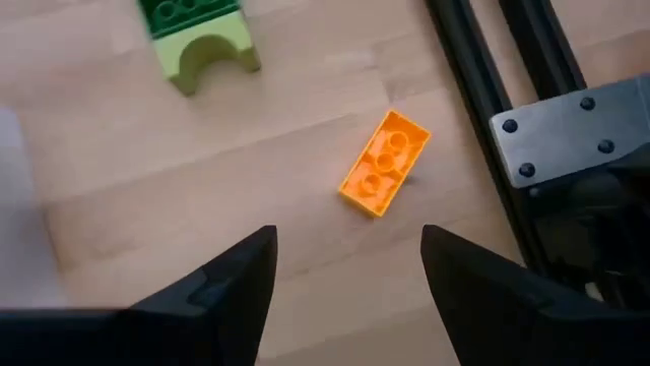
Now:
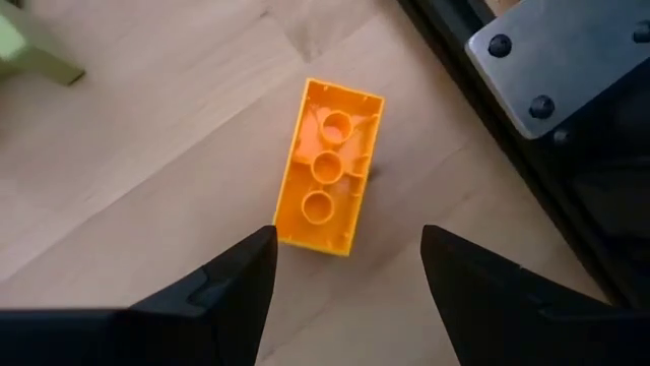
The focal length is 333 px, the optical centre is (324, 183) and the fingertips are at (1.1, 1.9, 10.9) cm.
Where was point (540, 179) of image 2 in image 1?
[517, 218]
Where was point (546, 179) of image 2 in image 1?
[520, 217]
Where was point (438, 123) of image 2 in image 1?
[460, 164]
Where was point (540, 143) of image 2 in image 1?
[521, 192]
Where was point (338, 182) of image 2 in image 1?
[388, 174]
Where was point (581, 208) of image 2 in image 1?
[537, 241]
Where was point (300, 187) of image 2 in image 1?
[365, 168]
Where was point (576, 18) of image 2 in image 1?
[564, 125]
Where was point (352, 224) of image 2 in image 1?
[388, 201]
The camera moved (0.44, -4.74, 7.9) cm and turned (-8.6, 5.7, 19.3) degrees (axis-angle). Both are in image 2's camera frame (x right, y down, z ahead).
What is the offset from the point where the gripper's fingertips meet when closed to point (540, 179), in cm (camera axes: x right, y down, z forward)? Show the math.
In image 1: (517, 218)
Lens distortion: small
Corrected for the turn = (517, 218) rotated by (8.6, -5.7, -19.3) degrees = (470, 111)
Disparity in x = 470 - 540 = -70 px
Pixels from centre = 470 - 324 = 146 px
Depth = (focal length × move right - pixels from centre × move ahead) / disparity = (333 × 0.44 - 146 × 7.9) / (-70) = (146.52 - 1153.4) / (-70) = -1006.88 / (-70) = 14.4 cm
Right of the camera = (x - centre x) × depth / focal length = (540 - 324) × 14.4 / 333 = 9.3 cm
Down from the camera = (y - centre y) × depth / focal length = (179 - 183) × 14.4 / 333 = -0.2 cm
From the fingertips = (right, down, depth) - fingertips = (9.3, -0.2, 14.4) - (1.1, 1.9, 10.9) = (8.2, -2.1, 3.5) cm
Between the fingers? no
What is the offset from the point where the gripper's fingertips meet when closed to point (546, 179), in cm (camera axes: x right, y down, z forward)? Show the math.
In image 1: (520, 217)
Lens distortion: small
Corrected for the turn = (520, 217) rotated by (8.6, -5.7, -19.3) degrees = (472, 109)
Disparity in x = 472 - 546 = -74 px
Pixels from centre = 472 - 324 = 148 px
Depth = (focal length × move right - pixels from centre × move ahead) / disparity = (333 × 0.44 - 148 × 7.9) / (-74) = (146.52 - 1169.2) / (-74) = -1022.68 / (-74) = 13.8 cm
Right of the camera ≈ 9.4 cm
Down from the camera ≈ -0.2 cm
From the fingertips = (right, down, depth) - fingertips = (9.4, -0.2, 13.8) - (1.1, 1.9, 10.9) = (8.3, -2.1, 2.9) cm
Between the fingers? no
